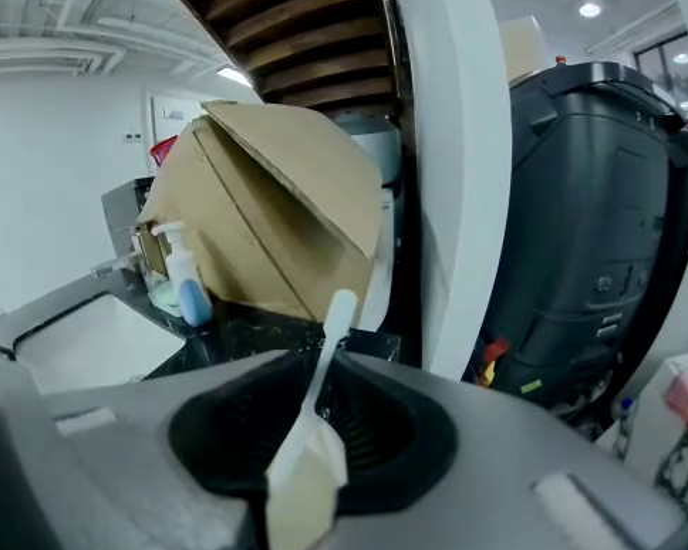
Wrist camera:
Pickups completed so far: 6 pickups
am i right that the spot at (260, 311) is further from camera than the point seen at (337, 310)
Yes.
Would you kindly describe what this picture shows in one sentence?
A wide-angle view over a grey gripper shows a slender white object in front, with a sink, a pump bottle and brown cardboard on a dark counter behind it, and a large dark bin to the right.
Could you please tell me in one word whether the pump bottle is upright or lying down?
Upright
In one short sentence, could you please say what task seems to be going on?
A gripper seems to be handling a slender white object near a sink.
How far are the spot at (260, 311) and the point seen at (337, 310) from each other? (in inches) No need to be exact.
11 in.
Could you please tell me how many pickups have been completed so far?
6 pickups
